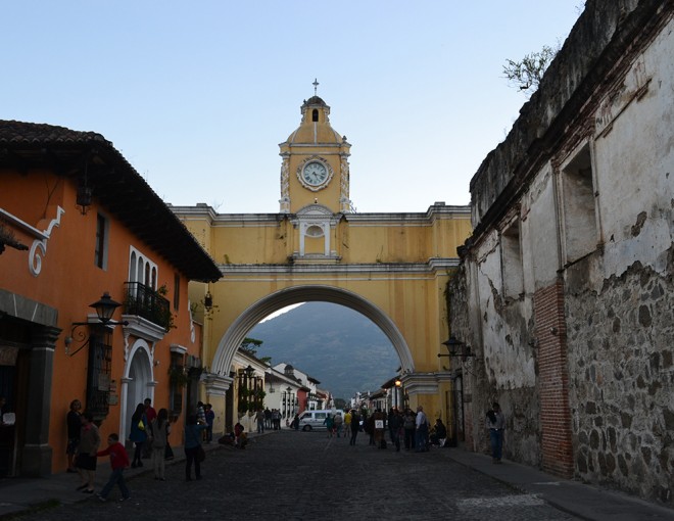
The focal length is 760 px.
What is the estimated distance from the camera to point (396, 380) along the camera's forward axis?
142 feet

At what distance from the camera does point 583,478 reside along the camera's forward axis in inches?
452

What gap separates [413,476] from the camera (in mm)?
14719

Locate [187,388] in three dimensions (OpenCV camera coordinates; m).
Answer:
(-4.92, 4.22, 24.94)

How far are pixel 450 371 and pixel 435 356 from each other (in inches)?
92.2

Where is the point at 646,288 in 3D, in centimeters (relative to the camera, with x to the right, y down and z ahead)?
(372, 34, 909)

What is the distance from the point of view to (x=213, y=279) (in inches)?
1038

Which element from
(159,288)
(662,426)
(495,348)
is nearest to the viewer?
(662,426)

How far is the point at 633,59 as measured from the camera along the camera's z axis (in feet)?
30.8

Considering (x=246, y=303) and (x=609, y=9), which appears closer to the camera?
(x=609, y=9)

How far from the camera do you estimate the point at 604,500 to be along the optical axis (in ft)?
31.1

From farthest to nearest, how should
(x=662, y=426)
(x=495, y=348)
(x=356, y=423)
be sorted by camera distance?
1. (x=356, y=423)
2. (x=495, y=348)
3. (x=662, y=426)

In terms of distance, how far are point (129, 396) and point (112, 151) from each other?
7934 millimetres

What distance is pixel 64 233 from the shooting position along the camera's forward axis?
13.8 metres

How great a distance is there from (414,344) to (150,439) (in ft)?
49.5

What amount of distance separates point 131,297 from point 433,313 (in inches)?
618

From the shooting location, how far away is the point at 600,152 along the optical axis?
10617 millimetres

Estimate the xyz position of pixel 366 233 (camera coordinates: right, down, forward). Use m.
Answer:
(1.21, -1.12, 31.39)

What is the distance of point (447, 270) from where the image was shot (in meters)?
30.1

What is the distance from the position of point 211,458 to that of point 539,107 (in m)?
12.7

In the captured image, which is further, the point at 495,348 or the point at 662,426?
the point at 495,348

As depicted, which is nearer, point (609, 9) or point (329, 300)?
point (609, 9)

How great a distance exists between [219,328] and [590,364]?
70.6ft
